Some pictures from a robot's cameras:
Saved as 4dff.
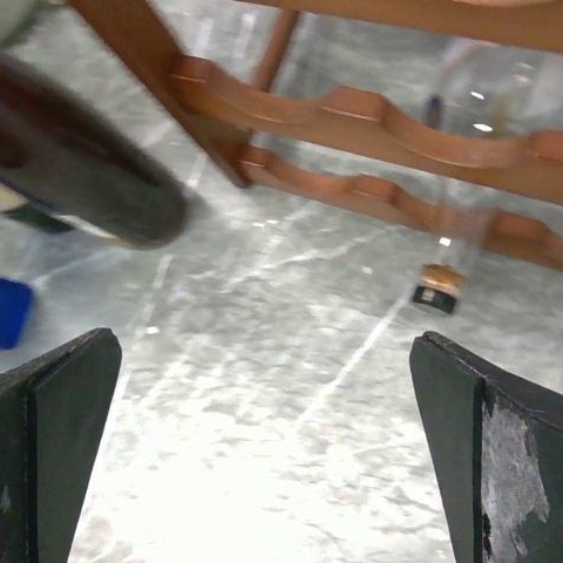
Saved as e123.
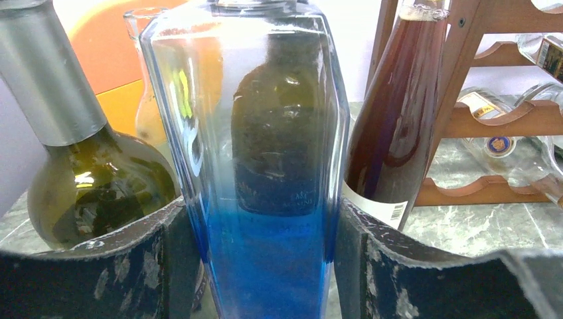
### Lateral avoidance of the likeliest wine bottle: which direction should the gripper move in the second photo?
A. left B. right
A.

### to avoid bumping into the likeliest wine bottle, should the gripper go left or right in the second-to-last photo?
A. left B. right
B.

